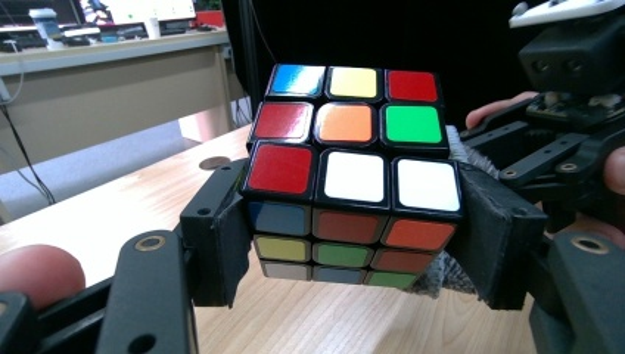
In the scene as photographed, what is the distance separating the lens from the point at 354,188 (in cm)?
8.4

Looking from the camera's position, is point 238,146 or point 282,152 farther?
point 238,146

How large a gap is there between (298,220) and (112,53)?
1.628 metres

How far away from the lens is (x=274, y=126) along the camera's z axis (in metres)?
0.096

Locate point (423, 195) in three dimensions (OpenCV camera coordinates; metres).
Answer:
(0.029, 0.005, 0.082)

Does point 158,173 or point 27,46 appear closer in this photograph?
point 158,173

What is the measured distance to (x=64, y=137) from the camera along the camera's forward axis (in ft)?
4.297

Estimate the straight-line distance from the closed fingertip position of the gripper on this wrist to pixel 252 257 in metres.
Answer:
0.225

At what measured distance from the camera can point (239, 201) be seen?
83mm

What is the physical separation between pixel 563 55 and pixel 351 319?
0.217 m

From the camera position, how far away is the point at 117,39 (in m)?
1.532

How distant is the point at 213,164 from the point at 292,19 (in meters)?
1.104

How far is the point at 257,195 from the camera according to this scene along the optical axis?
83mm

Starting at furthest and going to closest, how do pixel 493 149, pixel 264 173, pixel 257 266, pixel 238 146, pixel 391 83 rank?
pixel 238 146 → pixel 257 266 → pixel 493 149 → pixel 391 83 → pixel 264 173

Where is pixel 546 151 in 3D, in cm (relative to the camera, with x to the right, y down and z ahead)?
(11.3, -1.2, 15.3)

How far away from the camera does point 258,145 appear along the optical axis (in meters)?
0.091

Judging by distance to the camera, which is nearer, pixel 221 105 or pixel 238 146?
pixel 238 146

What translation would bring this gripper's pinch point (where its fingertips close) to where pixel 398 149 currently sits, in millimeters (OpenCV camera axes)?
(15, -15, -23)

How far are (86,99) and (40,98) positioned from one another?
0.504 ft

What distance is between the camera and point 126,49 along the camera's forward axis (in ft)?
4.593

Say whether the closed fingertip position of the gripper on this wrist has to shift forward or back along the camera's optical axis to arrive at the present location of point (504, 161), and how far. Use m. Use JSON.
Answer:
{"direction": "forward", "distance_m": 0.080}

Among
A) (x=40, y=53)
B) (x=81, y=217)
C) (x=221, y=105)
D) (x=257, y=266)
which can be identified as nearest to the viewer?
(x=257, y=266)

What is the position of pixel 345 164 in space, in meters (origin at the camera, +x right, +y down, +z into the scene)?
(0.009, -0.003, 0.087)

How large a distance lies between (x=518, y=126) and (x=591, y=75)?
0.041 metres

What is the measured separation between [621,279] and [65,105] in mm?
1650

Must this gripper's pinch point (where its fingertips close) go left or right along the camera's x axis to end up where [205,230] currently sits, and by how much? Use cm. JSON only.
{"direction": "left", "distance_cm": 3.4}

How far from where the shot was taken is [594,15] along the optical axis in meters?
0.153
